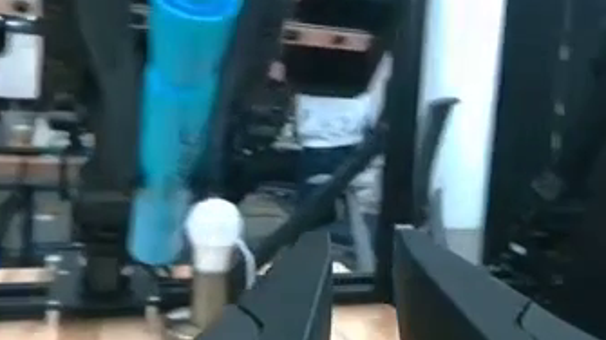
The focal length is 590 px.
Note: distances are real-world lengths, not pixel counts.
The segment joining the spot at pixel [127, 268] and the spot at pixel [496, 293] has a length of 0.67 m.
distance from the spot at pixel [592, 252] to the spot at pixel [169, 109] is roughly 2.69 m
Seen from the camera, of the spot at pixel [592, 252] and the spot at pixel [169, 109] the further one is the spot at pixel [592, 252].
For the spot at pixel [38, 105] versus the spot at pixel [210, 167], closer to the camera is the spot at pixel [210, 167].
Depth comparison of the spot at pixel [498, 71] and the spot at pixel [127, 268]: the farther is the spot at pixel [498, 71].
Looking through the camera, the spot at pixel [496, 293] is about 0.08 m away.
Between the spot at pixel [210, 167] and the spot at pixel [498, 71], the distance is 3.17 m.
